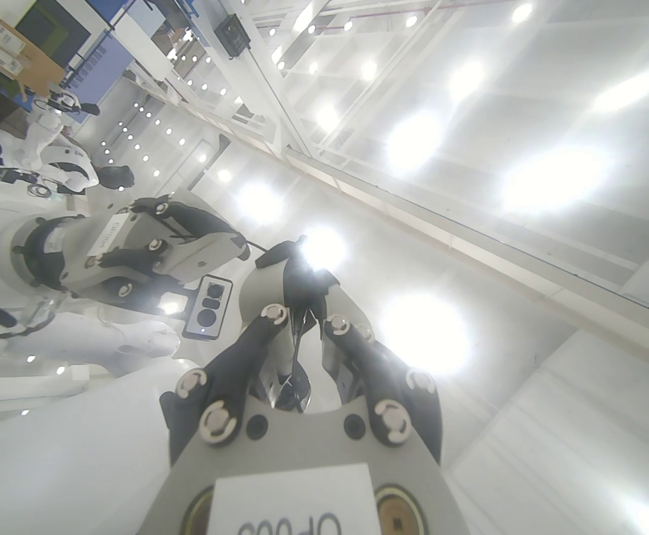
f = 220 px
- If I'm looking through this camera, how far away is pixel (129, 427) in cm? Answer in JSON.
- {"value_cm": 34}
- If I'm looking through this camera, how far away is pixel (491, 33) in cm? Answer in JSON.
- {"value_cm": 371}
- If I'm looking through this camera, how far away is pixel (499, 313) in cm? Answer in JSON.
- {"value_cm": 368}
